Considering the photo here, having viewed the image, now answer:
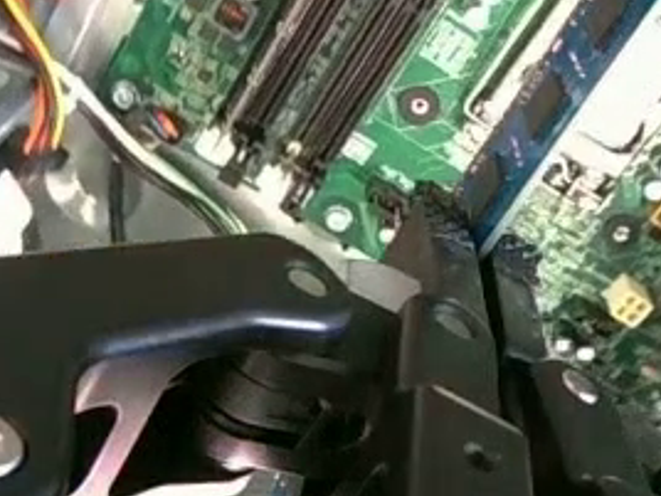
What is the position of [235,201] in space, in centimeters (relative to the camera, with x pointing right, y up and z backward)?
(-2.9, 1.4, -31.2)

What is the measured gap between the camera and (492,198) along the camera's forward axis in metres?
0.16

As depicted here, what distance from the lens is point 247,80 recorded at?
0.902 ft

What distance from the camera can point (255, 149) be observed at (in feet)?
0.92

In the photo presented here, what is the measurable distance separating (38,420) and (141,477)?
3.0 cm

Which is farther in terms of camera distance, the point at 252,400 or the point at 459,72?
the point at 459,72

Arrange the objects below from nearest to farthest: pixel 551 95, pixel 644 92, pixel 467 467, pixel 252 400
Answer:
pixel 467 467 < pixel 252 400 < pixel 551 95 < pixel 644 92

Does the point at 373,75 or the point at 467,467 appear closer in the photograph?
the point at 467,467

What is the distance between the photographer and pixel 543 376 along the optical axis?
12.4 cm

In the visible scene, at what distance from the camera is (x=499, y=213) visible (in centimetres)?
15.8

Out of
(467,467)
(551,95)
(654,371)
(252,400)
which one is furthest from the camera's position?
(654,371)

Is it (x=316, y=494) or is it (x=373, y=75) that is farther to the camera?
(x=373, y=75)

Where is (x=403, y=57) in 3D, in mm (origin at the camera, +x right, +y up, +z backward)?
(21, 53, -280)

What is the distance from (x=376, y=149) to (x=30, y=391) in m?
0.22

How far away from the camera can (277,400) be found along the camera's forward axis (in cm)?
11.0

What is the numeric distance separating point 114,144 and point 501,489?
0.732ft

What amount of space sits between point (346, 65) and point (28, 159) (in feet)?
0.29

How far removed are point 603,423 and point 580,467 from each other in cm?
1.4

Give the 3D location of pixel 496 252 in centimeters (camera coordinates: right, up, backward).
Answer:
(2.6, -0.1, -15.4)

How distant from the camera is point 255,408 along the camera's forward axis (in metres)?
0.11

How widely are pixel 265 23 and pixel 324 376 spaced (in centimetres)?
18.2

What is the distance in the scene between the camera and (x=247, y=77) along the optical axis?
0.28 metres

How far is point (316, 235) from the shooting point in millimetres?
318
